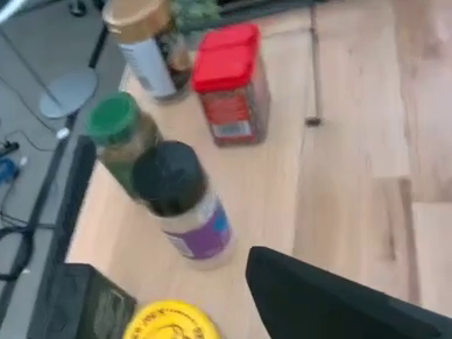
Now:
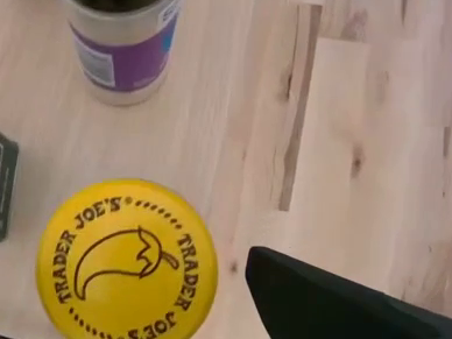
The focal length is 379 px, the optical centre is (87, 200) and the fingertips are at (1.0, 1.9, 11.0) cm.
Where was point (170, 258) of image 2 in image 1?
out of view
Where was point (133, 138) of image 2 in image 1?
[217, 291]
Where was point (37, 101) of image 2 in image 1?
[150, 271]
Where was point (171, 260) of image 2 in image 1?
out of view
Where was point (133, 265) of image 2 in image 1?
out of view
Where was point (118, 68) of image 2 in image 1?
[190, 245]
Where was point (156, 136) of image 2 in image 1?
[234, 289]
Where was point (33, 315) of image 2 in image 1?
out of view
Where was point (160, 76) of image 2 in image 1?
[227, 248]
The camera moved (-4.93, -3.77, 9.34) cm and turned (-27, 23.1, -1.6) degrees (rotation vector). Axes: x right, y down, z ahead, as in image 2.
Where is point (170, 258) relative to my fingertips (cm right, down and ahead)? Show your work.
Same point in image 1: out of view, so can't triangulate
Depth ≈ 9.5 cm
Right of the camera = (x − centre x) × depth / focal length = (170 − 87) × 9.5 / 379 = 2.1 cm
Down from the camera = (y − centre y) × depth / focal length = (258 − 200) × 9.5 / 379 = 1.5 cm
From the fingertips = (right, down, depth) − fingertips = (2.1, 1.5, 9.5) − (1.0, 1.9, 11.0) = (1.1, -0.4, -1.5) cm
Is that point where the fingertips would close? yes
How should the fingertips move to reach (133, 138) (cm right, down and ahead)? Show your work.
Same point in image 1: (217, 291)
Lens distortion: small
Without the rotation = (217, 291) rotated by (27, -23.1, 1.6) degrees = (57, 108)
Disparity in x = 57 − 133 = -76 px
Pixels from centre = 57 − 87 = -30 px
Depth = (focal length × move right − pixels from centre × move ahead) / disparity = (379 × (-4.93) − (-30) × 9.34) / (-76) = (-1868.47 − (-280.2)) / (-76) = -1588.27 / (-76) = 20.9 cm
Right of the camera = (x − centre x) × depth / focal length = (133 − 87) × 20.9 / 379 = 2.5 cm
Down from the camera = (y − centre y) × depth / focal length = (138 − 200) × 20.9 / 379 = -3.4 cm
From the fingertips = (right, down, depth) − fingertips = (2.5, -3.4, 20.9) − (1.0, 1.9, 11.0) = (1.5, -5.3, 9.9) cm
Is that point where the fingertips would close? no
